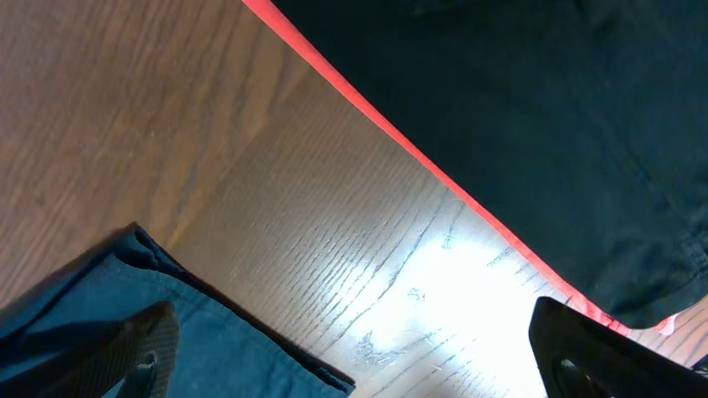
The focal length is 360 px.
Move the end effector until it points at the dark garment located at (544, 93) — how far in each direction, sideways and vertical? right: 14.1 cm; up: 3.2 cm
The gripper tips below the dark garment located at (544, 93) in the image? yes
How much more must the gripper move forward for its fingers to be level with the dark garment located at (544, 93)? about 19.9 cm
